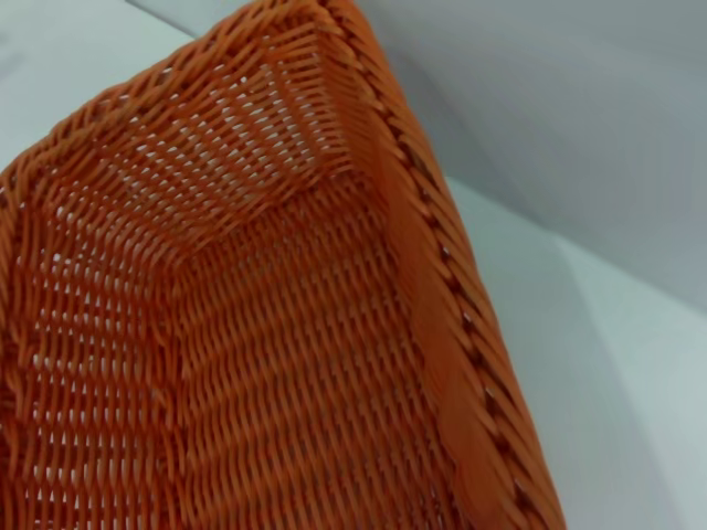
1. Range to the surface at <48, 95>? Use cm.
approximately 51.7 centimetres
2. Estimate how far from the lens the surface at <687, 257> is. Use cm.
approximately 29.3 centimetres
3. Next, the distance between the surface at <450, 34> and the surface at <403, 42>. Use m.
approximately 0.035 metres
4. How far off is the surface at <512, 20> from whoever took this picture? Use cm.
approximately 24.7 centimetres
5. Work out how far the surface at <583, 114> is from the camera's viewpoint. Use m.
approximately 0.263 metres
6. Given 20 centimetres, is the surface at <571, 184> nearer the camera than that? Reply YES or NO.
NO
